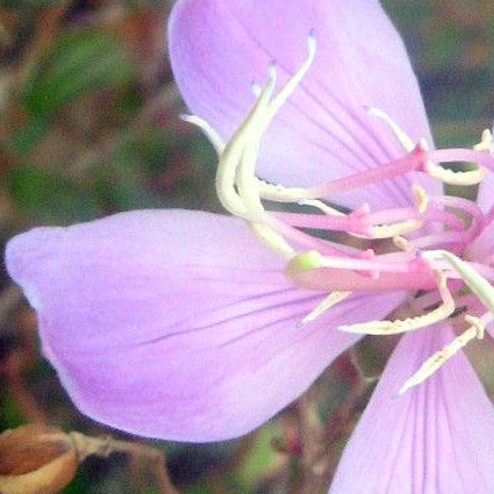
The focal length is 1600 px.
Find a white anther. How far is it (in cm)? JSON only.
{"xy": [248, 151], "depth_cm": 11.0}
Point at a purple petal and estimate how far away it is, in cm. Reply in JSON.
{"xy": [176, 321], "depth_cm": 12.0}
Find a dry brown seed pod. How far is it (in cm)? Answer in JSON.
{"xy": [31, 462], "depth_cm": 11.6}
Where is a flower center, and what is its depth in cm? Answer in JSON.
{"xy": [396, 236], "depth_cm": 12.3}
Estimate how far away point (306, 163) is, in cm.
13.1
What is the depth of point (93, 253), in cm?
11.8
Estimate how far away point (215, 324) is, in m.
0.12
